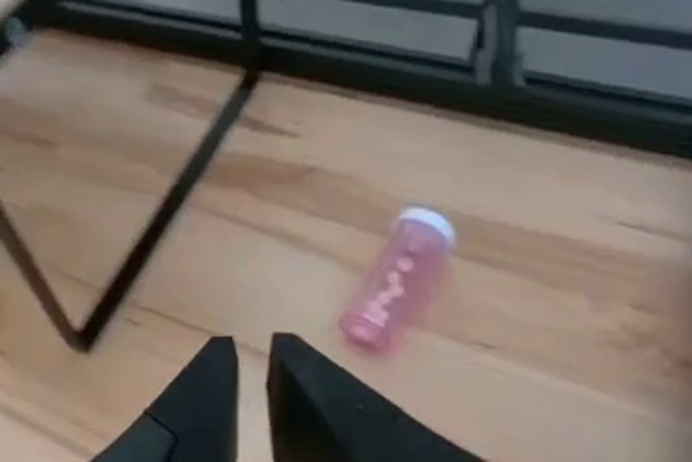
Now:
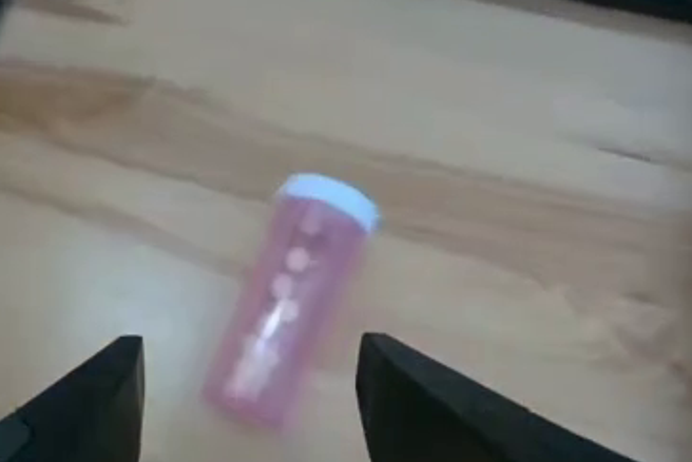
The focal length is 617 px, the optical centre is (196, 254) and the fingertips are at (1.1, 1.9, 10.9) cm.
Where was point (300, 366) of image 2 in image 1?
[403, 323]
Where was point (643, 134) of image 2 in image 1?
[644, 215]
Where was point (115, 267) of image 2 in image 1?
[288, 262]
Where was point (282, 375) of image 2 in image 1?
[391, 327]
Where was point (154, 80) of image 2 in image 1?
[319, 168]
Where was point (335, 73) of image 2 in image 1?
[433, 168]
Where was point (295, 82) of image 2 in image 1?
[408, 172]
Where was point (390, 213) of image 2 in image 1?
[467, 246]
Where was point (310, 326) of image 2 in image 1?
[411, 302]
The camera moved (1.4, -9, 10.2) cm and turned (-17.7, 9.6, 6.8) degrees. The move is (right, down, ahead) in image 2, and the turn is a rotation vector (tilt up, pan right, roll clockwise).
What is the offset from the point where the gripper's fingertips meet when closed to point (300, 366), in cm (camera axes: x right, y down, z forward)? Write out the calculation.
In image 1: (403, 323)
Lens distortion: small
Without the rotation = (403, 323) rotated by (17.7, -9.6, -6.8) degrees = (291, 113)
Disparity in y = 113 − 366 = -253 px
Pixels from centre = 113 − 254 = -141 px
Depth = (focal length × move down − pixels from centre × move ahead) ÷ disparity = (617 × (-9) − (-141) × 10.2) ÷ (-253) = (-5553 − (-1438.2)) ÷ (-253) = -4114.8 ÷ (-253) = 16.3 cm
Right of the camera = (x − centre x) × depth ÷ focal length = (300 − 196) × 16.3 ÷ 617 = 2.7 cm
Down from the camera = (y − centre y) × depth ÷ focal length = (366 − 254) × 16.3 ÷ 617 = 3.0 cm
Offset = (right, down, depth) − fingertips = (2.7, 3.0, 16.3) − (1.1, 1.9, 10.9) = (1.6, 1.1, 5.4) cm
Is that point where the fingertips would close? no
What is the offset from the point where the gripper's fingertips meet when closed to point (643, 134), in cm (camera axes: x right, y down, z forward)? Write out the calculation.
In image 1: (644, 215)
Lens distortion: small
Without the rotation = (644, 215) rotated by (17.7, -9.6, -6.8) degrees = (511, -20)
Disparity in y = -20 − 134 = -154 px
Pixels from centre = -20 − 254 = -274 px
Depth = (focal length × move down − pixels from centre × move ahead) ÷ disparity = (617 × (-9) − (-274) × 10.2) ÷ (-154) = (-5553 − (-2794.8)) ÷ (-154) = -2758.2 ÷ (-154) = 17.9 cm
Right of the camera ≈ 13.2 cm
Down from the camera ≈ -3.5 cm
Offset = (right, down, depth) − fingertips = (13.2, -3.5, 17.9) − (1.1, 1.9, 10.9) = (12.1, -5.4, 7.0) cm
Is that point where the fingertips would close? no
